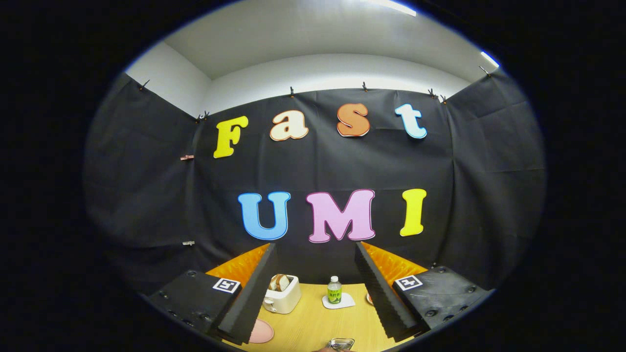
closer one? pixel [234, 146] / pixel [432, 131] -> In the comparison between pixel [234, 146] and pixel [432, 131], the closer to the camera is pixel [432, 131].
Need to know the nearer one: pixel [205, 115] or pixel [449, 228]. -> Looking at pixel [205, 115] and pixel [449, 228], what sits nearer the lens is pixel [449, 228].
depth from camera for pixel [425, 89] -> Seen from the camera, pixel [425, 89] lies at a depth of 85.7 cm.
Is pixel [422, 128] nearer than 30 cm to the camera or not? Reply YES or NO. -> NO
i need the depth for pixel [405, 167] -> From where the picture was taken, pixel [405, 167] is about 77.8 cm away.
